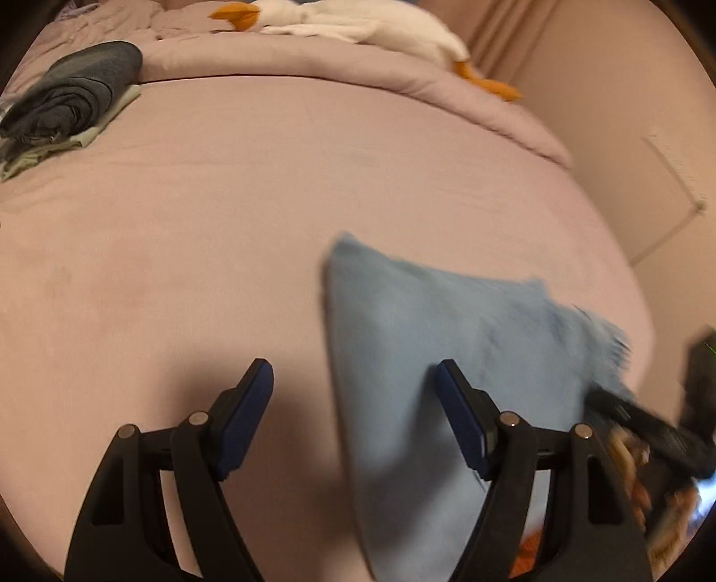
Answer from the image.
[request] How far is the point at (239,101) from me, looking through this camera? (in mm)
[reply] I'd estimate 281 millimeters.
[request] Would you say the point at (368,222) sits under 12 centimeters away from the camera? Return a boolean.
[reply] false
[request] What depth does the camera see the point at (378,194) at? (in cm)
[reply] Approximately 24.1 centimeters.
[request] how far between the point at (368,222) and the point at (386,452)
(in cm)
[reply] Looks like 16.8 centimeters.
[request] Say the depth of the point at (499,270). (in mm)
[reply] 240 millimeters or so.
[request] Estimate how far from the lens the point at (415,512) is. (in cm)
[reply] It's about 9.8 centimeters away.
